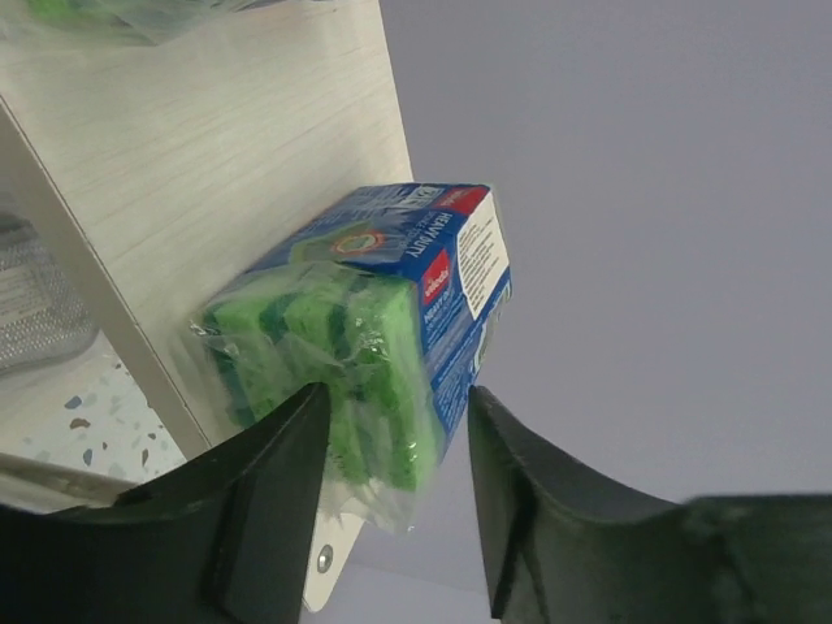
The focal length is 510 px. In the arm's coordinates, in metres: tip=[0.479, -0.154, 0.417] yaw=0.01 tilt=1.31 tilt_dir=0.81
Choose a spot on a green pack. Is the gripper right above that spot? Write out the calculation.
Green pack: pixel (377, 338)
Spot straight below the gripper: (396, 399)
Error right in the picture ≈ -0.016 m
Error up in the picture ≈ 0.019 m
Picture right, in the arm's axes = (cos(yaw), sin(yaw)) = (cos(0.01), sin(0.01)) = (1.000, 0.010)
Picture up, in the arm's axes = (-sin(yaw), cos(yaw)) = (-0.010, 1.000)
Move = error right · picture right + error up · picture up = -0.016 · (1.000, 0.010) + 0.019 · (-0.010, 1.000) = (-0.016, 0.019) m
New position = tip + move = (0.479, -0.154) + (-0.016, 0.019) = (0.463, -0.135) m
Distance to move = √((-0.016)² + 0.019²) = 0.025 m
Lined up (within 0.02 m)? 0.025 ≥ 0.02, so no
